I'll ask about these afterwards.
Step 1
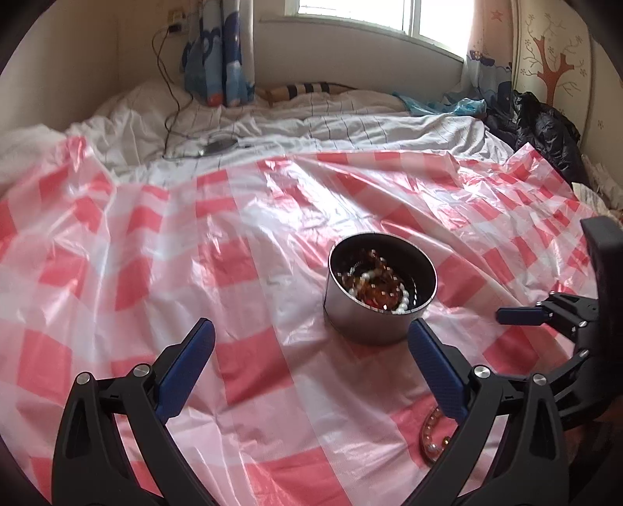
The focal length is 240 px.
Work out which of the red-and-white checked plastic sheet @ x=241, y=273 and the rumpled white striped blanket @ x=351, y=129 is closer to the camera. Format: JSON {"value": "red-and-white checked plastic sheet"}
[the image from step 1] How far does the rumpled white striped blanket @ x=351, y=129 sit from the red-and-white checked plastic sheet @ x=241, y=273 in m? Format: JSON {"value_m": 0.587}
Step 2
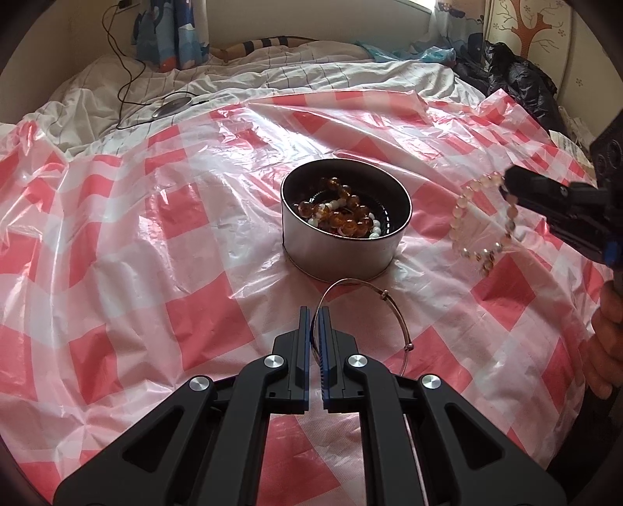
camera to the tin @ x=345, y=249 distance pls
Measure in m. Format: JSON {"value_m": 0.147}
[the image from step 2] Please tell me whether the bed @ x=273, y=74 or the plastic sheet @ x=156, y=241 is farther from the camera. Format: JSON {"value": "bed"}
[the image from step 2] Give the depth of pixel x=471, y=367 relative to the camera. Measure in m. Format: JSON {"value_m": 0.129}
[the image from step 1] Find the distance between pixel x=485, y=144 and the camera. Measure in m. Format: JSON {"value_m": 0.669}
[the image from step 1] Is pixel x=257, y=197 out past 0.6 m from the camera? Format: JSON {"value": false}
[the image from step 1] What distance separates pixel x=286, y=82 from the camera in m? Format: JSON {"value_m": 0.832}
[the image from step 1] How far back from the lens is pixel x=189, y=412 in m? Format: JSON {"value_m": 0.140}
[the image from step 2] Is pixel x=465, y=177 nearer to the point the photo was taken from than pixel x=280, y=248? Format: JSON {"value": false}
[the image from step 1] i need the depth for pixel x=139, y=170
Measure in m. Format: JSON {"value_m": 0.443}
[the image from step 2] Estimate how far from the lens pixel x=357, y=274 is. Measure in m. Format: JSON {"value_m": 0.168}
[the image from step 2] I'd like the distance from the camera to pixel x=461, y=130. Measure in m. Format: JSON {"value_m": 0.364}
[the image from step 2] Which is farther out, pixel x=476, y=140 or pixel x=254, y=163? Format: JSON {"value": "pixel x=476, y=140"}
